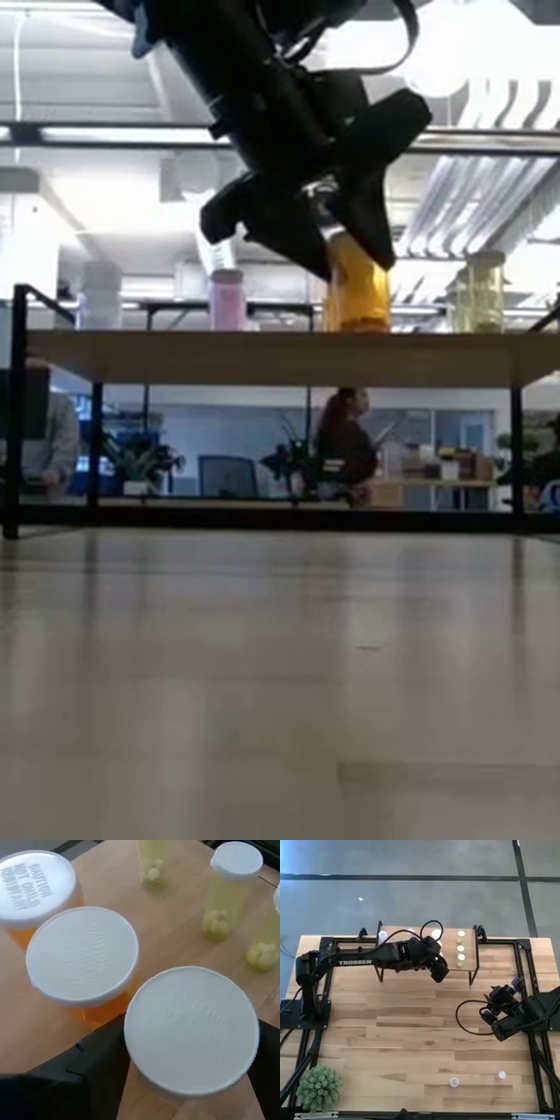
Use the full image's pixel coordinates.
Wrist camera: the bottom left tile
<question>How far is it from the fingertips to the orange bottle seen at (190,1030)?
(A) 4.5 centimetres (B) 2.8 centimetres (C) 1.7 centimetres</question>
<answer>B</answer>
